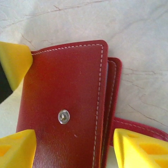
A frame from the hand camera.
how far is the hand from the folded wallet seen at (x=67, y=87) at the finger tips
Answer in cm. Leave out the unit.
3.3
